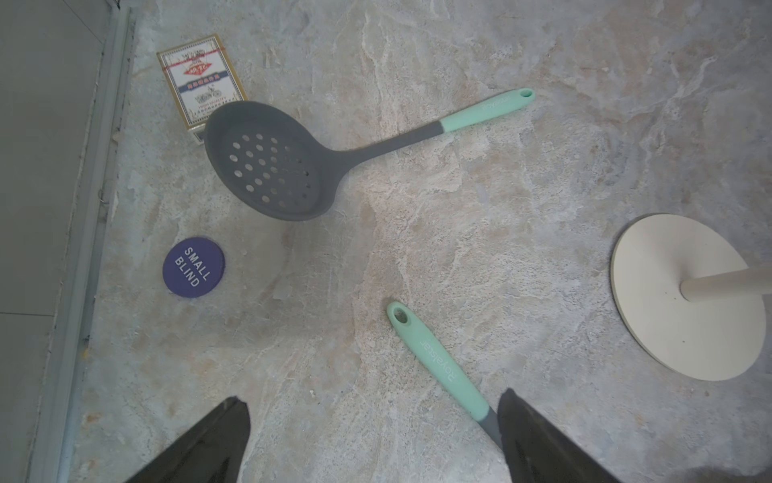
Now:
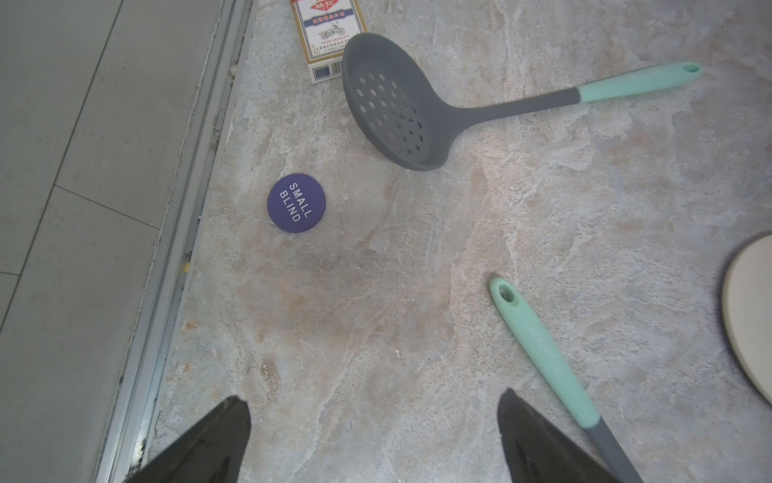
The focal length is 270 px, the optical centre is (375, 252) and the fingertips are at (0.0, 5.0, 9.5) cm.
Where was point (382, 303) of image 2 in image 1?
[292, 348]
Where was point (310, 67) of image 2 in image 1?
[191, 132]
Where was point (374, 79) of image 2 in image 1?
[250, 141]
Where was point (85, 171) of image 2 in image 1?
out of view
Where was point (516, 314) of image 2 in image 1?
[410, 333]
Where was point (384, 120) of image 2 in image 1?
[264, 179]
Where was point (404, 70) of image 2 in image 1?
[281, 125]
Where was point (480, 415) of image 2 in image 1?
[394, 432]
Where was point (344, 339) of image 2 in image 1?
[258, 392]
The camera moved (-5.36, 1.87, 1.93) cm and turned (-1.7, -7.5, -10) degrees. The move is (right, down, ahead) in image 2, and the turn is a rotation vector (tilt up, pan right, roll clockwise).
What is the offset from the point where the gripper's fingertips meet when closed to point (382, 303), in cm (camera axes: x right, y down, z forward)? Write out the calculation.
Same point in image 1: (292, 348)
Lens distortion: small
Corrected for the turn = (292, 348) rotated by (1.7, 7.5, 10) degrees = (316, 324)
Disparity in x = 316 − 382 = -66 px
Pixels from centre = 316 − 375 = -59 px
Depth = (focal length × move right − pixels from centre × move ahead) ÷ disparity = (270 × (-5.36) − (-59) × 1.93) ÷ (-66) = (-1447.2 − (-113.87)) ÷ (-66) = -1333.33 ÷ (-66) = 20.2 cm
Right of the camera ≈ 0.6 cm
Down from the camera ≈ 3.5 cm
From the fingertips = (right, down, depth) − fingertips = (0.6, 3.5, 20.2) − (0.0, 5.0, 9.5) = (0.6, -1.5, 10.7) cm
Between the fingers? no
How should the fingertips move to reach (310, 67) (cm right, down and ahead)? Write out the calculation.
Same point in image 1: (191, 132)
Lens distortion: small
Corrected for the turn = (191, 132) rotated by (1.7, 7.5, 10) degrees = (259, 106)
Disparity in x = 259 − 310 = -51 px
Pixels from centre = 259 − 375 = -116 px
Depth = (focal length × move right − pixels from centre × move ahead) ÷ disparity = (270 × (-5.36) − (-116) × 1.93) ÷ (-51) = (-1447.2 − (-223.88)) ÷ (-51) = -1223.32 ÷ (-51) = 24.0 cm
Right of the camera ≈ -5.8 cm
Down from the camera ≈ -15.4 cm
From the fingertips = (right, down, depth) − fingertips = (-5.8, -15.4, 24.0) − (0.0, 5.0, 9.5) = (-5.8, -20.4, 14.5) cm
Between the fingers? no
